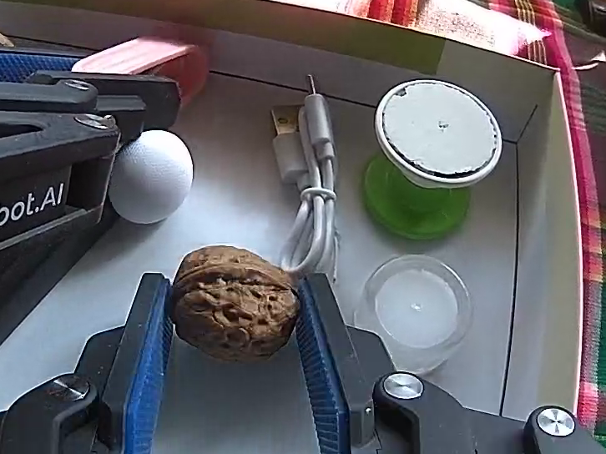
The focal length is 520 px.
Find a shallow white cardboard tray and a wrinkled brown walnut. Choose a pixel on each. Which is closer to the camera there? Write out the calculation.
Shallow white cardboard tray: at (532, 185), depth ≈ 13.4 cm
Wrinkled brown walnut: at (234, 300), depth ≈ 10.6 cm
Depths: 10.6 < 13.4
Closer to the camera: wrinkled brown walnut
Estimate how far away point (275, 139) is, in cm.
15.6
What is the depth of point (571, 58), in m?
0.19
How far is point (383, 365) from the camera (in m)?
0.08
